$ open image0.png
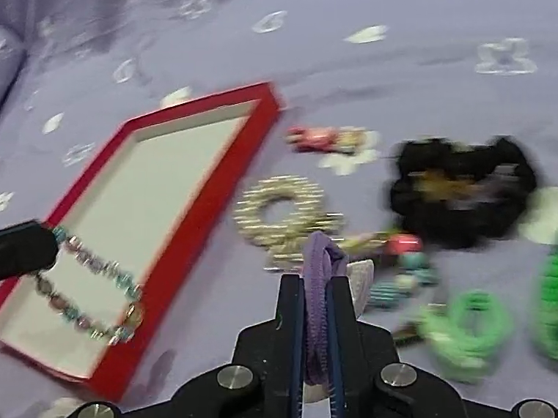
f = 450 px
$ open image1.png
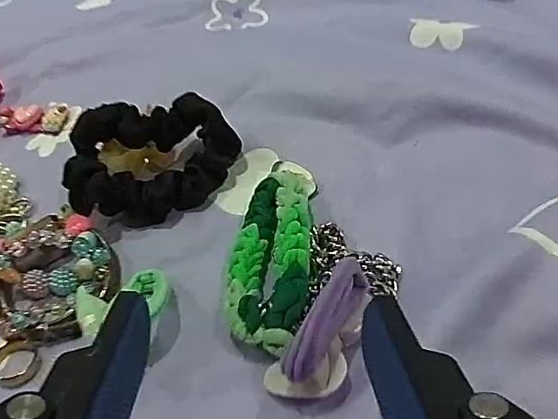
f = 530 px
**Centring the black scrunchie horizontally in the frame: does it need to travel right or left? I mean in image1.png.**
right

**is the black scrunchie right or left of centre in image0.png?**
right

